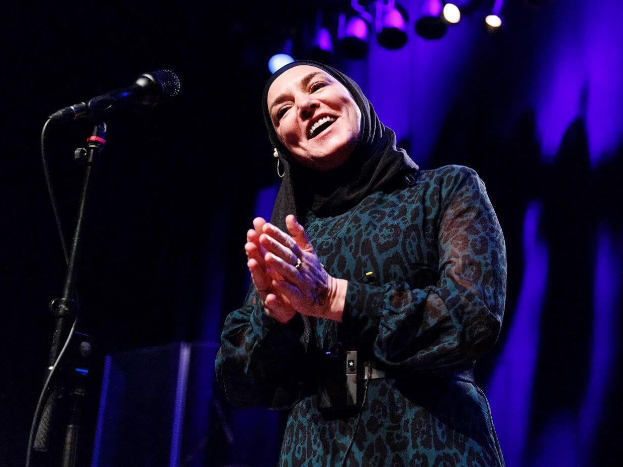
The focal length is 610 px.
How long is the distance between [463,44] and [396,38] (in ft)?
1.51

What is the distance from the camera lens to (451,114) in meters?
3.26

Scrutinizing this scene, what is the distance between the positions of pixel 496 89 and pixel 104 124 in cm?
216

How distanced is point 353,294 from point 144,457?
112 inches

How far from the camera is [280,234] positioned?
105cm

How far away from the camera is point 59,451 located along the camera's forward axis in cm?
320

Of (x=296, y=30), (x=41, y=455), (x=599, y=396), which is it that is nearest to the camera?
(x=599, y=396)

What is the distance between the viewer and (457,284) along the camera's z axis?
1.11 meters

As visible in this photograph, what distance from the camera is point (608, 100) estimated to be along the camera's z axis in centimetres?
285

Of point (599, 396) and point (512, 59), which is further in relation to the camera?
point (512, 59)

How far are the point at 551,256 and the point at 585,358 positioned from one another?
48 cm

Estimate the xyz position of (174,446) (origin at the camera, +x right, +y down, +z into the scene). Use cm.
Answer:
(-77, 121, 343)

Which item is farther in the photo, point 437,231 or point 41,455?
point 41,455

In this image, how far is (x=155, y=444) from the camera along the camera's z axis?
348cm

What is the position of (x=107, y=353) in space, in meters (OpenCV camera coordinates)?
(-1.20, 0.71, 3.57)

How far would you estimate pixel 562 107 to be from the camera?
2971 mm

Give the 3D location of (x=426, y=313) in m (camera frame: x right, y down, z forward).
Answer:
(0.21, 0.15, 1.10)

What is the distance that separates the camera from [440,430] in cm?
112

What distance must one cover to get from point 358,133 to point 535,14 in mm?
2109

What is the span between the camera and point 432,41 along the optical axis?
139 inches

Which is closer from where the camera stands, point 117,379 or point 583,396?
point 583,396

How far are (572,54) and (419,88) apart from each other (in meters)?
0.82

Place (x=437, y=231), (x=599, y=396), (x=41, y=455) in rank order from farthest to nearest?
1. (x=41, y=455)
2. (x=599, y=396)
3. (x=437, y=231)
